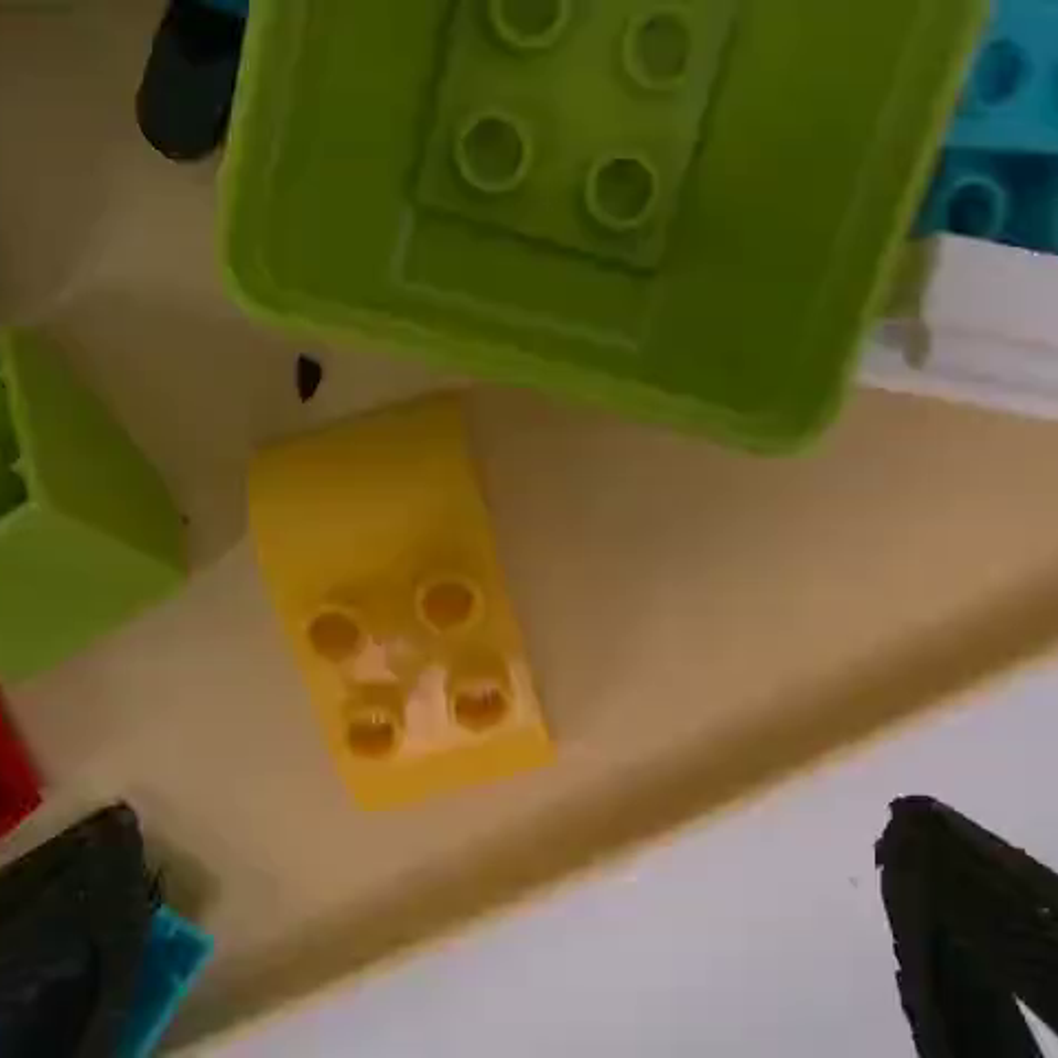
Give me the depth of the light wooden tray. (Unit: cm)
=> 14.7 cm.
how long the yellow plastic block at <406, 607> is in cm?
=> 5.8 cm.
Can you estimate how wide the yellow plastic block at <406, 607> actually is in cm?
=> 3.1 cm.
What's the camera depth reading for the smaller green block at <45, 497> in cm?
=> 10.1 cm.
